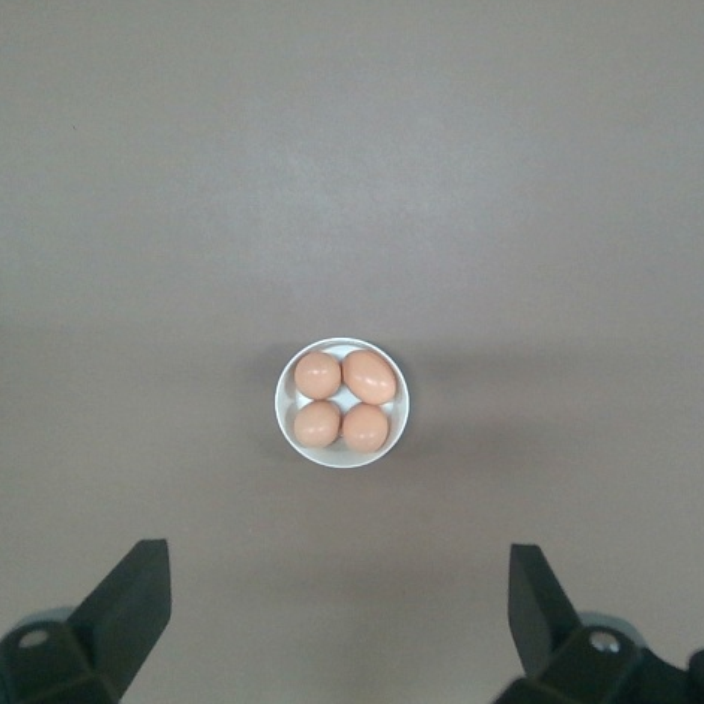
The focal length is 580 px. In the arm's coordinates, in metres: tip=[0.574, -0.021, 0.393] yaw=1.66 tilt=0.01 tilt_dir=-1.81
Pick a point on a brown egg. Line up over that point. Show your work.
Brown egg: at (368, 374)
Going straight down, the gripper lands at: (371, 369)
Error right in the picture ≈ -0.003 m
Error up in the picture ≈ -0.005 m
Picture right, in the arm's axes = (cos(yaw), sin(yaw)) = (cos(1.66), sin(1.66)) = (-0.089, 0.996)
Picture up, in the arm's axes = (-sin(yaw), cos(yaw)) = (-0.996, -0.089)
Move = error right × picture right + error up × picture up = -0.003 × (-0.089, 0.996) + (-0.005) × (-0.996, -0.089) = (0.005, -0.003) m
Target = tip + move = (0.574, -0.021) + (0.005, -0.003) = (0.579, -0.024) m
Distance to move = √(0.005² + (-0.003)²) = 0.006 m
Already lined up (within 0.02 m)? 0.006 < 0.02, so yes
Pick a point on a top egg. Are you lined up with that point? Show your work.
Top egg: at (317, 368)
Going straight down, the gripper lands at: (371, 369)
Error right in the picture ≈ -0.047 m
Error up in the picture ≈ 0.003 m
Picture right, in the arm's axes = (cos(yaw), sin(yaw)) = (cos(1.66), sin(1.66)) = (-0.089, 0.996)
Picture up, in the arm's axes = (-sin(yaw), cos(yaw)) = (-0.996, -0.089)
Move = error right × picture right + error up × picture up = -0.047 × (-0.089, 0.996) + 0.003 × (-0.996, -0.089) = (0.001, -0.047) m
Target = tip + move = (0.574, -0.021) + (0.001, -0.047) = (0.575, -0.068) m
Distance to move = √(0.001² + (-0.047)²) = 0.047 m
Lined up (within 0.02 m)? 0.047 ≥ 0.02, so no
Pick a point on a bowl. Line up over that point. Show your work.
Bowl: at (335, 456)
Going straight down, the gripper lands at: (371, 369)
Error right in the picture ≈ -0.034 m
Error up in the picture ≈ -0.079 m
Picture right, in the arm's axes = (cos(yaw), sin(yaw)) = (cos(1.66), sin(1.66)) = (-0.089, 0.996)
Picture up, in the arm's axes = (-sin(yaw), cos(yaw)) = (-0.996, -0.089)
Move = error right × picture right + error up × picture up = -0.034 × (-0.089, 0.996) + (-0.079) × (-0.996, -0.089) = (0.082, -0.027) m
Target = tip + move = (0.574, -0.021) + (0.082, -0.027) = (0.656, -0.048) m
Distance to move = √(0.082² + (-0.027)²) = 0.086 m
Already lined up (within 0.02 m)? 0.086 ≥ 0.02, so no
